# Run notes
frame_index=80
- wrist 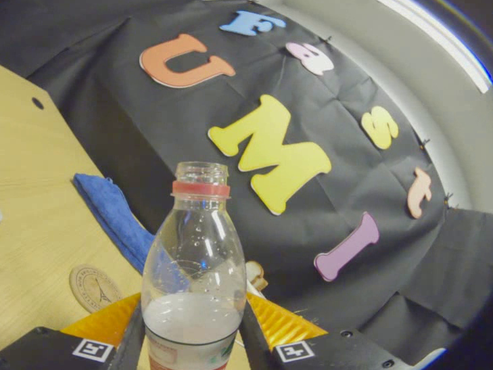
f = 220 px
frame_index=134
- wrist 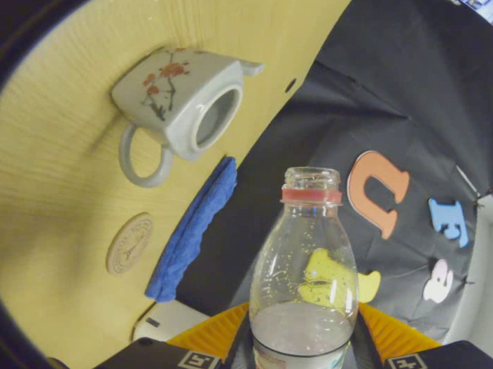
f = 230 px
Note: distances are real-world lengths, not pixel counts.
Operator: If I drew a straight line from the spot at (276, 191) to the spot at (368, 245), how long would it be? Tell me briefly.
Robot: Around 40.4 cm, point to point.
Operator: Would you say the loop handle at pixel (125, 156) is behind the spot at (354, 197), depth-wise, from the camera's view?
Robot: No.
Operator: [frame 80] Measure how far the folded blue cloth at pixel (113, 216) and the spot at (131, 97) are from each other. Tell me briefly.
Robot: ~51.2 cm
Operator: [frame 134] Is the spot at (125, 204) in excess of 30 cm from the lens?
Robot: No.
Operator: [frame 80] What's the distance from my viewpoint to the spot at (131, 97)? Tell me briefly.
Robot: Depth: 61.5 cm.
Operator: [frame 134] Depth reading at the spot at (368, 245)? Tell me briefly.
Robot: Maybe 69.1 cm.
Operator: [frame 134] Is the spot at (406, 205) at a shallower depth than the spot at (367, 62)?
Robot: No.
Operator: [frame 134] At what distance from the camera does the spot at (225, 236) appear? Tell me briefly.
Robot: The camera is 64.4 cm from the spot at (225, 236).
